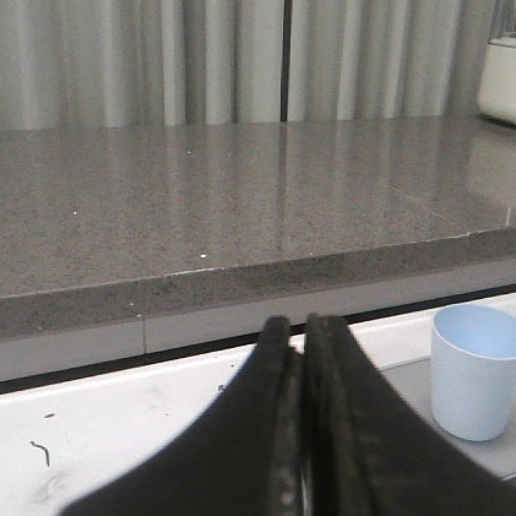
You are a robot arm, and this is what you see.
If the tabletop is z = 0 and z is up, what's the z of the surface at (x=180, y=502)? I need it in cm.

30.4 centimeters

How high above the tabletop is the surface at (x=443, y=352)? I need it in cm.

11.2 centimeters

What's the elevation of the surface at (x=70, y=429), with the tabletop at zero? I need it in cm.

0.0 centimeters

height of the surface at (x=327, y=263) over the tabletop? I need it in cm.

8.3 centimeters

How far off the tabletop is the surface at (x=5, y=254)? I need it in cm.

9.5 centimeters

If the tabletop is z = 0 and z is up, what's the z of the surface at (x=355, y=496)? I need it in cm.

30.1 centimeters

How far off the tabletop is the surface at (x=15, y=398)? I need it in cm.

0.0 centimeters

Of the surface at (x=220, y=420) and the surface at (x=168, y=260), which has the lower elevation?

the surface at (x=168, y=260)

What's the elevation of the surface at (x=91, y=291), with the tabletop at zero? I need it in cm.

9.0 centimeters

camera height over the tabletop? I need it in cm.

35.1 centimeters

